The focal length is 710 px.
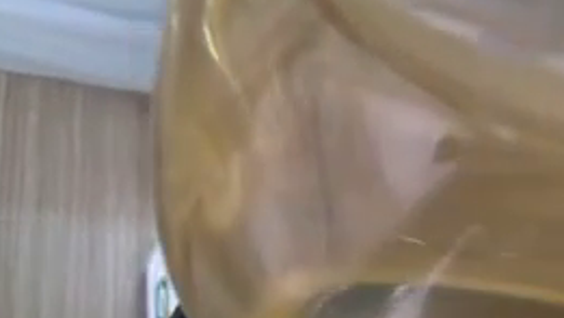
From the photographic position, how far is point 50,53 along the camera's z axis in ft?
1.034

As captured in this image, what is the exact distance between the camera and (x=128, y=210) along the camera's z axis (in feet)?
0.984

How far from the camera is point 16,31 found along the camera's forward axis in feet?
1.032

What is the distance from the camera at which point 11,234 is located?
281 mm

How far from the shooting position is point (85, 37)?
32.3 centimetres

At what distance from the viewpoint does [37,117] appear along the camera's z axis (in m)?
0.304
